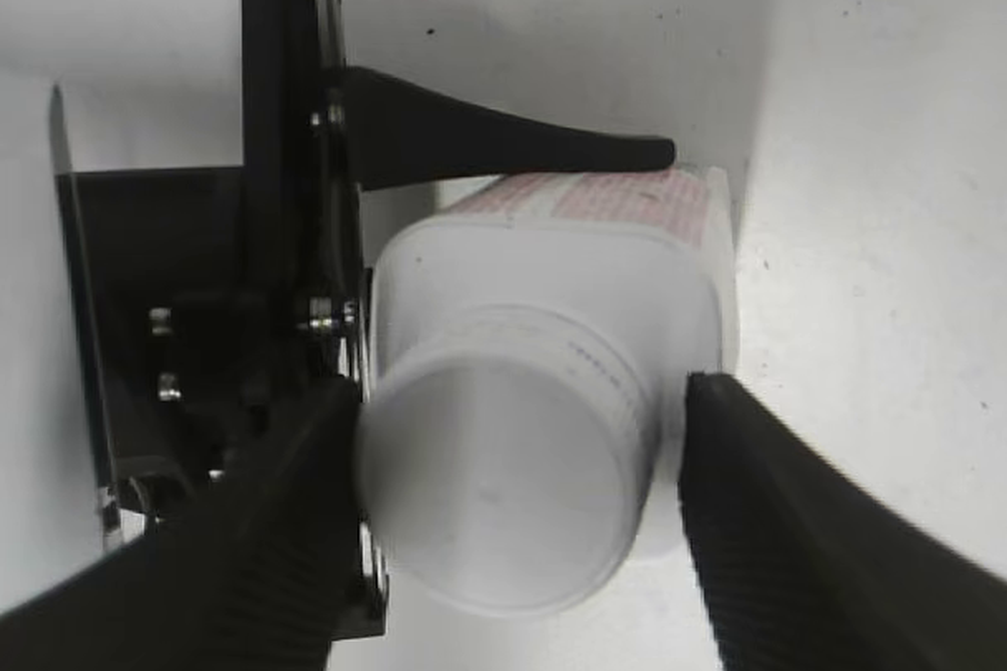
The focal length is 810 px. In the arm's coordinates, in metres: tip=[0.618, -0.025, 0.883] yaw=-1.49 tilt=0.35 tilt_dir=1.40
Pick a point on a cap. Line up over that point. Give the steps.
Cap: at (505, 471)
Going straight down, the gripper lands at: (526, 436)
Error right in the image ≈ 0.006 m (measured parallel to the ground, though from here the point appears left of the landing spot)
Error up in the image ≈ 0.011 m (measured parallel to the ground, though from here the point appears below the landing spot)
Image right, in the arm's axes = (cos(yaw), sin(yaw)) = (cos(-1.49), sin(-1.49)) = (0.081, -0.997)
Image up, in the arm's axes = (-sin(yaw), cos(yaw)) = (0.997, 0.081)
Move = error right × image right + error up × image up = 0.006 × (0.081, -0.997) + 0.011 × (0.997, 0.081) = (0.011, -0.005) m
Goal = tip + move = (0.618, -0.025) + (0.011, -0.005) = (0.629, -0.030) m
Distance to move = √(0.011² + (-0.005)²) = 0.012 m
Lined up before the move (within 0.02 m)? 0.012 < 0.02, so yes
